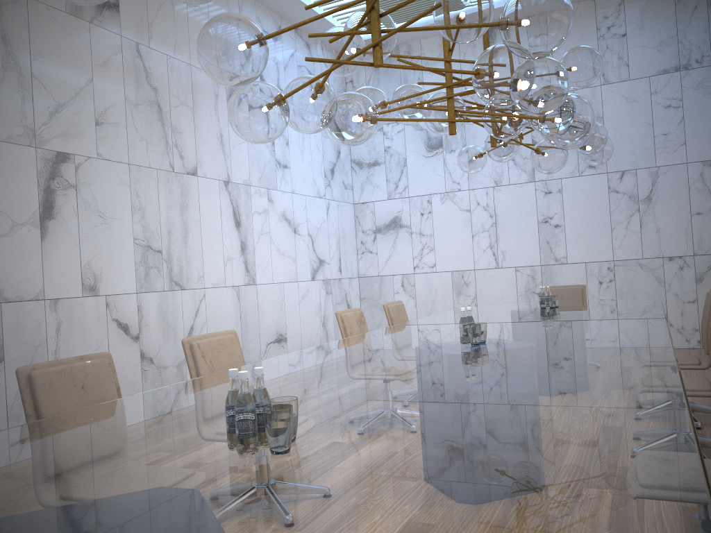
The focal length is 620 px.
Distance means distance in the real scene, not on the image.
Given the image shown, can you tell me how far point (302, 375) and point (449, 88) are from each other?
1.83m

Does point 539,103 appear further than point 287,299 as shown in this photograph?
No

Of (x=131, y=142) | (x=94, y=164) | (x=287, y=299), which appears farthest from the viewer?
(x=287, y=299)

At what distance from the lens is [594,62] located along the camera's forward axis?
4029 mm

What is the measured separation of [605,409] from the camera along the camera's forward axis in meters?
1.81

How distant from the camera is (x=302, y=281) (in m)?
8.78

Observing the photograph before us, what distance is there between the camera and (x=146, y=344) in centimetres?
599

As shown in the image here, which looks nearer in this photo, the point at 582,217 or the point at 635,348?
the point at 635,348

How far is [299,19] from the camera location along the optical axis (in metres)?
8.80

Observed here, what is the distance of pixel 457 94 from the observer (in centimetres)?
348

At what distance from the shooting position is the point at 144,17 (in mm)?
6272

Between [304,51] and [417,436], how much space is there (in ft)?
27.9

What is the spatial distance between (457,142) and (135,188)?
5377 mm

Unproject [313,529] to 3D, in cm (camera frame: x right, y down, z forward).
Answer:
(-7, 46, 108)

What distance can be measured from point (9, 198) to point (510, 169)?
22.4ft

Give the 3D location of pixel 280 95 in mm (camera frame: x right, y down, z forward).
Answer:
(-337, -772, 2779)

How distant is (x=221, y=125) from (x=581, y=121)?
16.7 feet

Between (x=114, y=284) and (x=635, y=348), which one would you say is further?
(x=114, y=284)

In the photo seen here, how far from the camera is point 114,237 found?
18.8ft

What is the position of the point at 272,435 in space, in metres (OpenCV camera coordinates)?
(-0.21, 0.43, 1.55)

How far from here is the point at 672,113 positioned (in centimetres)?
836

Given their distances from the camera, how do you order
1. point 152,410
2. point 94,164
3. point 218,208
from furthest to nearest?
point 218,208 → point 94,164 → point 152,410

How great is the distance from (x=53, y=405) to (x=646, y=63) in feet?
28.3
